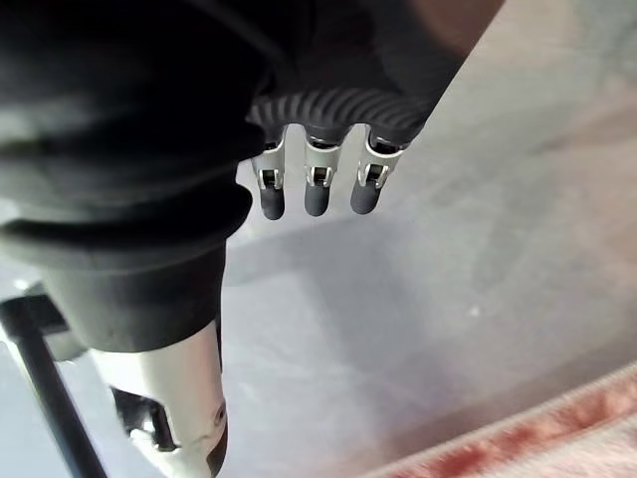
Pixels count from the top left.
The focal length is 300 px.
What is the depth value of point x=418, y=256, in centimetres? 24cm
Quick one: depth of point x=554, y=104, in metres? 0.23m
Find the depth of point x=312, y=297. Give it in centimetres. 25cm
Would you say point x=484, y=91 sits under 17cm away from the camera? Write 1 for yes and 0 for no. 0
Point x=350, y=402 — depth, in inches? 10in
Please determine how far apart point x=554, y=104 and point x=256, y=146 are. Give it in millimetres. 282mm
